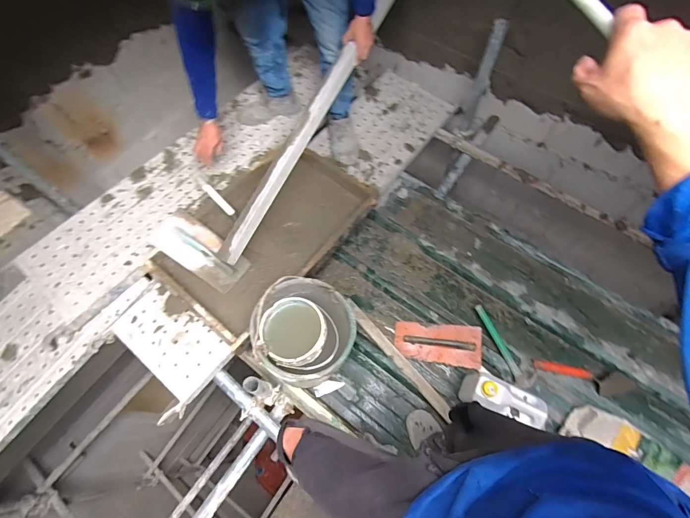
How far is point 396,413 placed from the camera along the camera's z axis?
1.29 m

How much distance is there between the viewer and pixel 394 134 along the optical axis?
1.70m

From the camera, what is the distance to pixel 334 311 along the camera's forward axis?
113.9 cm

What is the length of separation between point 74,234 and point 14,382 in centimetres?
55.9

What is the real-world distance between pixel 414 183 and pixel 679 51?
1.40 meters

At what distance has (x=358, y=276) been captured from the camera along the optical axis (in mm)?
1483

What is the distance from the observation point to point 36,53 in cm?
144.8

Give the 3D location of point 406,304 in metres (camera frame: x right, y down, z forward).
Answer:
(0.249, 0.183, 1.428)

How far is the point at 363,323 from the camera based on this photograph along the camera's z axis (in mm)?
1386

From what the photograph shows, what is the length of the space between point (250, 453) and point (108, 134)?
1.75 metres

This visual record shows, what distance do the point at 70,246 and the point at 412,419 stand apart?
1.45 m

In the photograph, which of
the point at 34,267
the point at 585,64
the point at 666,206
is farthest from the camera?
the point at 34,267

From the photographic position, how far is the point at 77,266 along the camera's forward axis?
1336 millimetres

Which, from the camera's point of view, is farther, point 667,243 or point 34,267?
point 34,267

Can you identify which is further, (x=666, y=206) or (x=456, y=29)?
(x=456, y=29)

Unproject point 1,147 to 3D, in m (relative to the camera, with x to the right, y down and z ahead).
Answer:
(-1.134, -0.369, 1.169)

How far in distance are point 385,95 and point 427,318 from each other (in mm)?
1166

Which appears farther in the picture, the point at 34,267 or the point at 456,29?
the point at 456,29

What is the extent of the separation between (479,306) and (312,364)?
68.6 cm

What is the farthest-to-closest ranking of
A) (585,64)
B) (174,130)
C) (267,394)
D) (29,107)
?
(174,130) > (29,107) > (267,394) > (585,64)

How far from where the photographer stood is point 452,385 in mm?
1308

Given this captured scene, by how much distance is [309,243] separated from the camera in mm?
1384

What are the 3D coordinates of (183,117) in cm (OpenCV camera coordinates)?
(-98.8, -86.1, 216.0)
